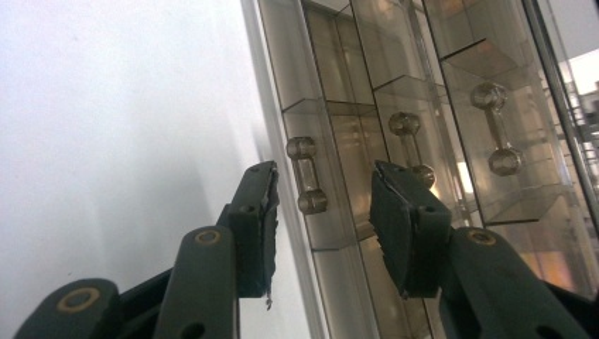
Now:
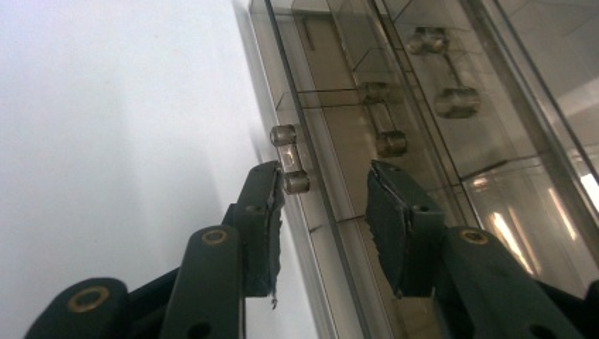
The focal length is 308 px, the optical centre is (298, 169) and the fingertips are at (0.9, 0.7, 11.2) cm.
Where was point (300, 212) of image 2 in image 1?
[301, 229]
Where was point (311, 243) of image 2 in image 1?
[312, 261]
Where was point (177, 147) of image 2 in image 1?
[172, 143]
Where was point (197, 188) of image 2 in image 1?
[194, 193]
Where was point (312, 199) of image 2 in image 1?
[328, 219]
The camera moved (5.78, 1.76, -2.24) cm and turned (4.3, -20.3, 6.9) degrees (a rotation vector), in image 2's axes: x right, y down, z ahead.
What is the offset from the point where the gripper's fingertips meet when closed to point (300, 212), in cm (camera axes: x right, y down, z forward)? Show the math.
In image 1: (301, 229)
Lens distortion: small
Without the rotation = (301, 229) rotated by (-4.3, 20.3, -6.9) degrees = (426, 251)
Shift in x = 426 − 300 = 126 px
Pixels from centre = 426 − 298 = 128 px
Depth = (focal length × move right − pixels from centre × move ahead) / shift = (308 × 5.78 − 128 × (-2.24)) / 126 = (1780.24 − (-286.72)) / 126 = 2066.96 / 126 = 16.4 cm
Right of the camera = (x − centre x) × depth / focal length = (300 − 298) × 16.4 / 308 = 0.1 cm
Down from the camera = (y − centre y) × depth / focal length = (212 − 169) × 16.4 / 308 = 2.3 cm
From the fingertips = (right, down, depth) − fingertips = (0.1, 2.3, 16.4) − (0.9, 0.7, 11.2) = (-0.8, 1.6, 5.2) cm
Between the fingers? no
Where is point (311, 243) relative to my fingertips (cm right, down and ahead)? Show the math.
In image 1: (312, 261)
Lens distortion: small
Without the rotation = (312, 261) rotated by (-4.3, 20.3, -6.9) degrees = (444, 287)
Shift in x = 444 − 311 = 133 px
Pixels from centre = 444 − 298 = 146 px
Depth = (focal length × move right − pixels from centre × move ahead) / shift = (308 × 5.78 − 146 × (-2.24)) / 133 = (1780.24 − (-327.04)) / 133 = 2107.28 / 133 = 15.8 cm
Right of the camera = (x − centre x) × depth / focal length = (311 − 298) × 15.8 / 308 = 0.7 cm
Down from the camera = (y − centre y) × depth / focal length = (243 − 169) × 15.8 / 308 = 3.8 cm
From the fingertips = (right, down, depth) − fingertips = (0.7, 3.8, 15.8) − (0.9, 0.7, 11.2) = (-0.2, 3.1, 4.6) cm
Between the fingers? no
